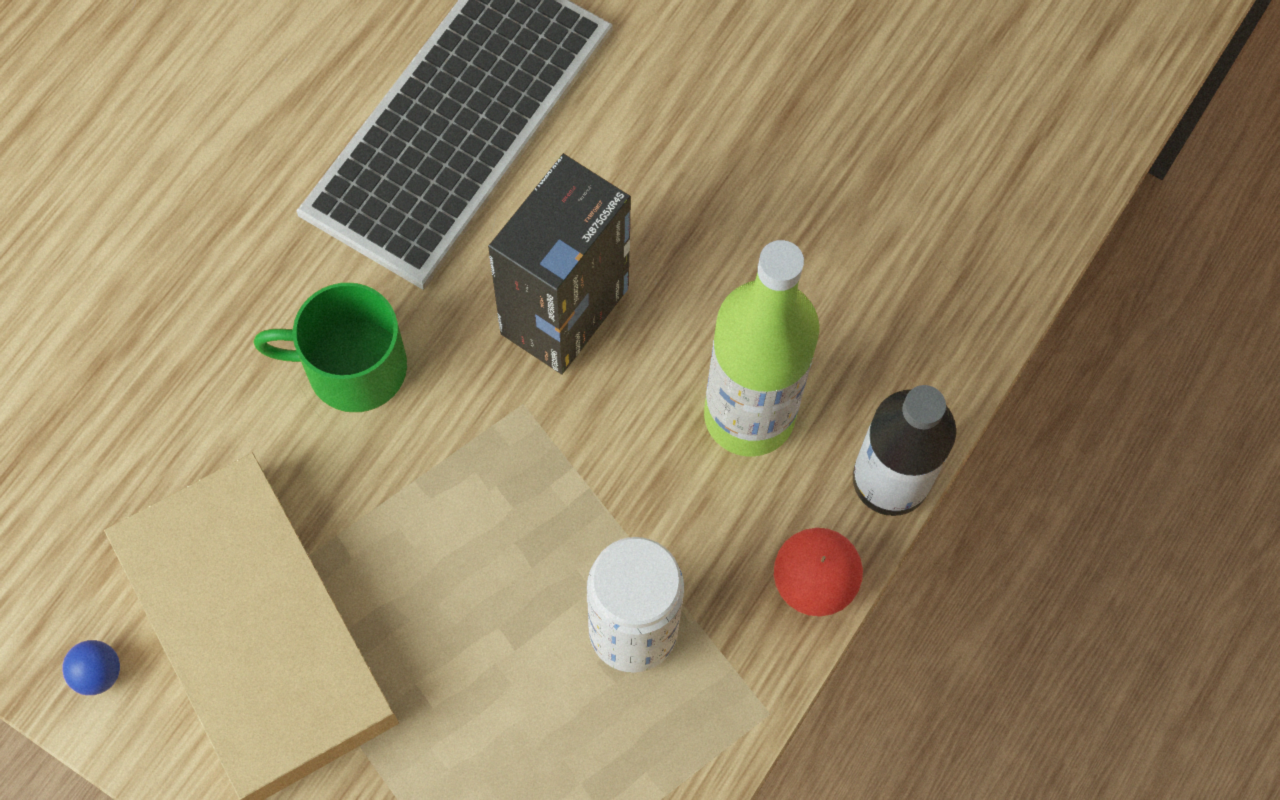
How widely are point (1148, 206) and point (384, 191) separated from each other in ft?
3.96

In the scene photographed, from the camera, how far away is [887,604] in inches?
87.50

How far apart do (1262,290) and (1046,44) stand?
2.769 ft

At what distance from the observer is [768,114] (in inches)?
64.66

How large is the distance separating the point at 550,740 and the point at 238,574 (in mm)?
274

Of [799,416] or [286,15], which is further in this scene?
[286,15]

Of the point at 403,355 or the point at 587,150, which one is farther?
the point at 587,150

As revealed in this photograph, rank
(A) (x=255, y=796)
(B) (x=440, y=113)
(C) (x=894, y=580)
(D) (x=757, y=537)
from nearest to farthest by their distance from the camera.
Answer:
1. (A) (x=255, y=796)
2. (D) (x=757, y=537)
3. (B) (x=440, y=113)
4. (C) (x=894, y=580)

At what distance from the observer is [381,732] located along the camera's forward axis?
4.725ft

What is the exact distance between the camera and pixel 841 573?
1433 millimetres

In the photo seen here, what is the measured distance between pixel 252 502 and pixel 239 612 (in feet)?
0.29

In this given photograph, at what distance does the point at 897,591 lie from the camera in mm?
2228

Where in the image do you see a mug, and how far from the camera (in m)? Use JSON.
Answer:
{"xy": [344, 346], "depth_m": 1.554}

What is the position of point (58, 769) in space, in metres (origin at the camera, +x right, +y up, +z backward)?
(-0.669, -0.425, -2.138)

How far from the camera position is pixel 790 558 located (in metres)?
1.44

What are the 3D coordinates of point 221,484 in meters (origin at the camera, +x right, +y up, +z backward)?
(-0.331, -0.067, -1.469)

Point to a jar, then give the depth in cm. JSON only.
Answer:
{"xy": [634, 604], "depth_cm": 132.6}

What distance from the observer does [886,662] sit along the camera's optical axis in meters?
2.20

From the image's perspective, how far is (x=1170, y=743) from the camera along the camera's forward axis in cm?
216.9
